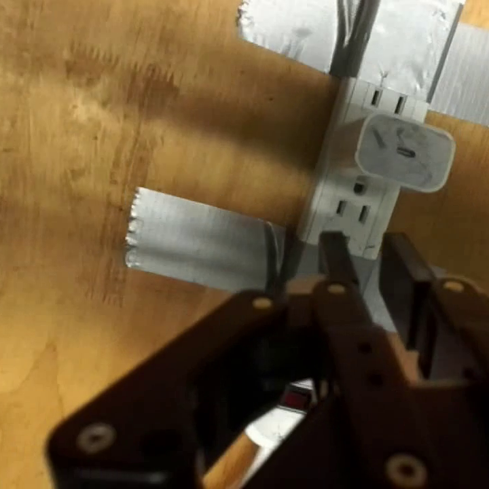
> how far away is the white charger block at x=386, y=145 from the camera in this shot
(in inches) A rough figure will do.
approx. 8 in
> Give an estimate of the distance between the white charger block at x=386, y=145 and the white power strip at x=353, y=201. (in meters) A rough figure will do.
approx. 0.05 m
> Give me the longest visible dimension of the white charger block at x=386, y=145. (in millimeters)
approx. 54 mm
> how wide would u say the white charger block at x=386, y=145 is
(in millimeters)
approx. 26 mm
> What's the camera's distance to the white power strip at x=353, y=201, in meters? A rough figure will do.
approx. 0.26 m
